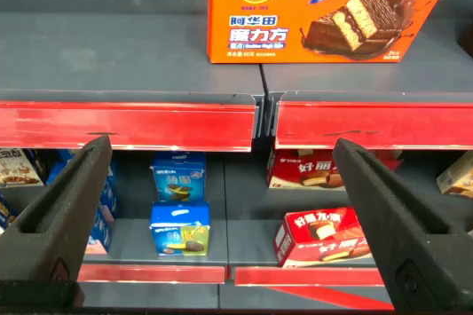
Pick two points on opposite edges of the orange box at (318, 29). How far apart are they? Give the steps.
True size ≈ 18.2 cm
Opposite edges: (208, 29), (419, 29)
Apparent size = 419 - 208 = 211 px
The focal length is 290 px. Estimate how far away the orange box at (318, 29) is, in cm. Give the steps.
Depth = focal length * true size / apparent size = 290 * 18.2 / 211 = 25.0 cm
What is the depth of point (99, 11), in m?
0.329
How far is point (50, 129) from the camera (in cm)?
24.4
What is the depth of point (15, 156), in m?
0.569
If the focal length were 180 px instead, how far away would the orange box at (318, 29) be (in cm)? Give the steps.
Depth = focal length * true size / apparent size = 180 * 18.2 / 211 = 15.5 cm
